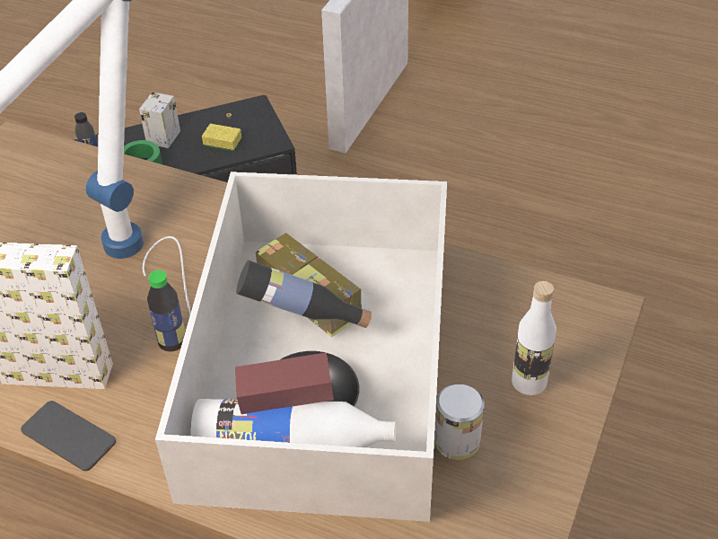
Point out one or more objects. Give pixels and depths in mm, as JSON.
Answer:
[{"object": "bottle", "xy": [296, 295], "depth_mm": 1690}, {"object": "box", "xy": [49, 320], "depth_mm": 1626}]

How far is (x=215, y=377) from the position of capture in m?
1.755

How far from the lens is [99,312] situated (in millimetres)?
1873

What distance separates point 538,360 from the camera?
5.424 feet

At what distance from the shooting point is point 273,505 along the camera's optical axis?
1561 millimetres

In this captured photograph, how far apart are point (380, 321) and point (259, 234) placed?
1.034ft

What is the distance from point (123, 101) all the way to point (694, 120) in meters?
2.432

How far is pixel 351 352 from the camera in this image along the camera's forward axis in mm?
1788

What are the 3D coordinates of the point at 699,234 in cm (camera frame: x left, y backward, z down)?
(-107.2, -319.8, -11.2)

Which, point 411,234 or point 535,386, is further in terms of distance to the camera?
point 411,234

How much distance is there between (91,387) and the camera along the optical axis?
1745mm

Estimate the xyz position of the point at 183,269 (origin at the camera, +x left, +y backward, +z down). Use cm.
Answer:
(33.5, -194.2, -0.1)

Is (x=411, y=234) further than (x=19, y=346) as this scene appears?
Yes

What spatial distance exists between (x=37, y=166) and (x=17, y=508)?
918 mm

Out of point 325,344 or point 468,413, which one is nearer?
point 468,413

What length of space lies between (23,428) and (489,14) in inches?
116.95

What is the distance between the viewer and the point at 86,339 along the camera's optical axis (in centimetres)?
165.2

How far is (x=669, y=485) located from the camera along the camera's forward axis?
8.394ft
